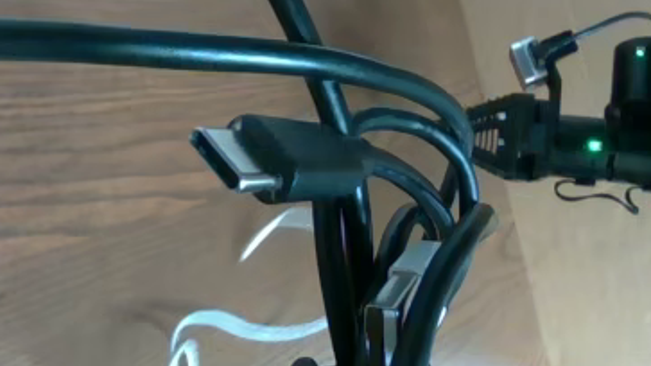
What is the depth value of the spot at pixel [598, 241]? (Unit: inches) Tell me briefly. I'd estimate 35.9 inches.
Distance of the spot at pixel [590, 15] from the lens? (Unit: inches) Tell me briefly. That's 33.3 inches.
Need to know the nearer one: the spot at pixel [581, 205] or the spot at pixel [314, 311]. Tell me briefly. I'd say the spot at pixel [314, 311].
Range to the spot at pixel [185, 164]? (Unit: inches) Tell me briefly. Looks like 17.5 inches.
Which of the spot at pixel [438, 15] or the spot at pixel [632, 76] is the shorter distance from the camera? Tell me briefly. I'd say the spot at pixel [632, 76].
